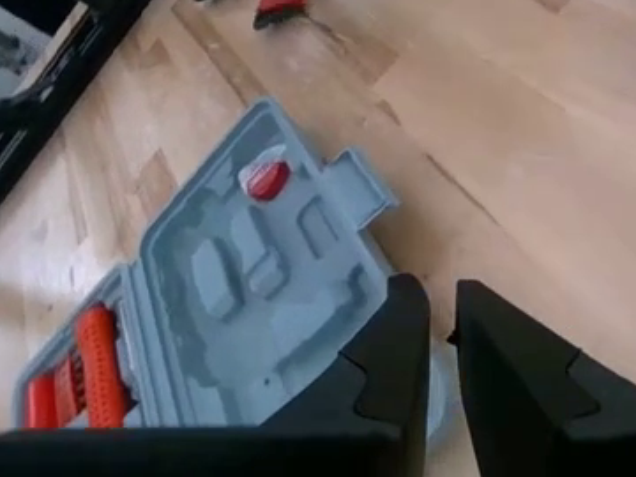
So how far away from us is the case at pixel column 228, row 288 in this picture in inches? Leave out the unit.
11.5
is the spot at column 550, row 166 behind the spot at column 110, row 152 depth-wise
No
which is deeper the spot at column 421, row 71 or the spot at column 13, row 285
spot at column 13, row 285
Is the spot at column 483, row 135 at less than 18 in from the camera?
Yes
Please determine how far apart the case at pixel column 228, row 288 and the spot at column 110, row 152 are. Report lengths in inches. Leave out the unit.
9.7
